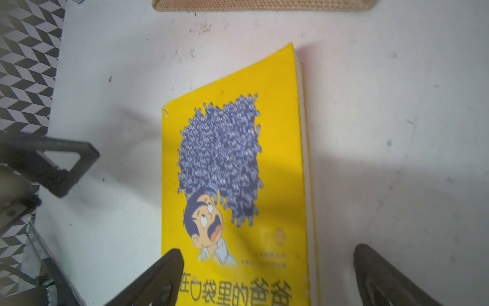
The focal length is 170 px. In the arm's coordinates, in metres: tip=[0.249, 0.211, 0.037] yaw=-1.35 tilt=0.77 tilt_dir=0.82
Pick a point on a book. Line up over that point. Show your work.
Book: at (236, 183)
Spot straight below the gripper: (262, 250)
Offset right in the image: about -0.019 m
Offset up in the image: about 0.037 m
Image right, in the arm's axes = (cos(yaw), sin(yaw)) = (cos(-1.35), sin(-1.35)) = (0.219, -0.976)
Image up, in the arm's axes = (-sin(yaw), cos(yaw)) = (0.976, 0.219)
Move = offset right * image right + offset up * image up = -0.019 * (0.219, -0.976) + 0.037 * (0.976, 0.219) = (0.032, 0.027) m
Goal = tip + move = (0.249, 0.211) + (0.032, 0.027) = (0.281, 0.238) m
Distance to move = sqrt(0.032^2 + 0.027^2) = 0.042 m
Lined up already (within 0.02 m)? 0.042 >= 0.02, so no
